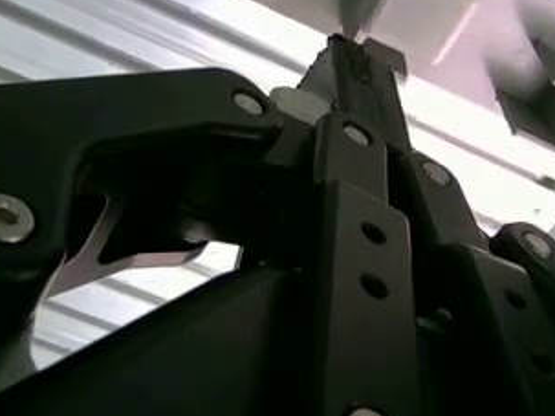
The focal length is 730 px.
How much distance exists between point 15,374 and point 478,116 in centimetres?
35.2

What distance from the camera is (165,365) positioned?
0.243 ft

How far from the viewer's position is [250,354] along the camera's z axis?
0.08 metres

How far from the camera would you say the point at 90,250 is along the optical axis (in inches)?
4.14

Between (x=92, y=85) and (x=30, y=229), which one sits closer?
(x=30, y=229)

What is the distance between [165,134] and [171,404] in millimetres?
44

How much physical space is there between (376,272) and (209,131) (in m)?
0.04

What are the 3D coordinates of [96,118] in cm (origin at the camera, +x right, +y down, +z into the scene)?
(-2.4, -1.2, 9.8)

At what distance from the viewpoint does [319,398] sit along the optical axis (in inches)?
2.75

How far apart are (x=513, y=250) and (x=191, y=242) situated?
53 millimetres

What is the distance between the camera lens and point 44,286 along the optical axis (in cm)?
7.9

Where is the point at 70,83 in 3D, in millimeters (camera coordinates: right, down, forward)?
(-29, -18, 102)

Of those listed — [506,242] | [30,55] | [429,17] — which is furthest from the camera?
[30,55]

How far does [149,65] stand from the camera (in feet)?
1.29

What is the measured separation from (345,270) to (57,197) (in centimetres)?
3.4

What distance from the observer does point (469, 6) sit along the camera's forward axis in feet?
0.68

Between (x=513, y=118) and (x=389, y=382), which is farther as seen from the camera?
(x=513, y=118)

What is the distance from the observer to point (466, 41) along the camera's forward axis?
0.36 metres

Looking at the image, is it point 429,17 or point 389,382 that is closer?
point 389,382

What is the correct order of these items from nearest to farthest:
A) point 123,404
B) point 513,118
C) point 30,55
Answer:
point 123,404 → point 513,118 → point 30,55

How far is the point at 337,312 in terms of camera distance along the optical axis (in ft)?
0.27

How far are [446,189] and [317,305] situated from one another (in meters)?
0.05

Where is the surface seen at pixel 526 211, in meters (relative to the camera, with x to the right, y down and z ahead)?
(0.149, 0.002, 0.433)
